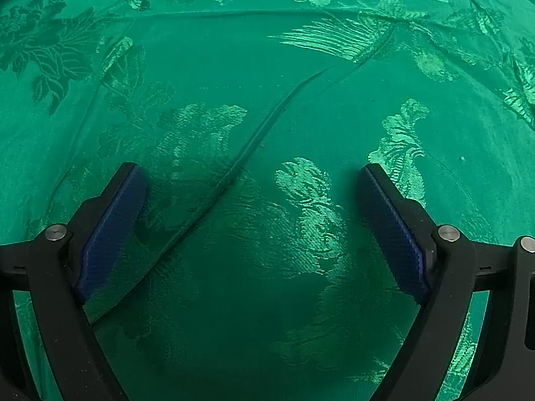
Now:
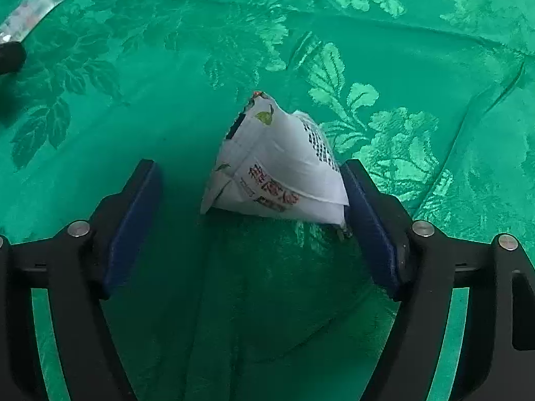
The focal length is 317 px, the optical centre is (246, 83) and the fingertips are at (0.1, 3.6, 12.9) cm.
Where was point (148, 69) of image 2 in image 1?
out of view
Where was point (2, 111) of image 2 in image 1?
out of view
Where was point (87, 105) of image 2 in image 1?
out of view
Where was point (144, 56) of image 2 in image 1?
out of view
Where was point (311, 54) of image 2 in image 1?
[118, 59]
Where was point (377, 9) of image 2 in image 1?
[205, 0]
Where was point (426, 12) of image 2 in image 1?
out of view
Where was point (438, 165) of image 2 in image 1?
[232, 163]
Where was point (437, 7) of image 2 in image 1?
out of view
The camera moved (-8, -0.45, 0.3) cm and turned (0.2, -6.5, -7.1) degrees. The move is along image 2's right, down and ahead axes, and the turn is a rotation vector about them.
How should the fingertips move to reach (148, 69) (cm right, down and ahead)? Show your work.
Same point in image 1: out of view, so can't triangulate
Depth by eye ≈ 16.0 cm
Right of the camera ≈ -5.1 cm
Down from the camera ≈ -0.7 cm
Offset = (right, down, depth) - fingertips = (-5.1, -0.7, 16.0) - (0.1, 3.6, 12.9) = (-5.2, -4.3, 3.1) cm
If I closed now, would that point be between the fingertips? no
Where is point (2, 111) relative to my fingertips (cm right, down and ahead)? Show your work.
Same point in image 1: out of view, so can't triangulate
Depth by eye ≈ 14.5 cm
Right of the camera ≈ -14.3 cm
Down from the camera ≈ 1.7 cm
Offset = (right, down, depth) - fingertips = (-14.3, 1.7, 14.5) - (0.1, 3.6, 12.9) = (-14.4, -1.9, 1.6) cm
If I closed now, would that point be between the fingertips? no
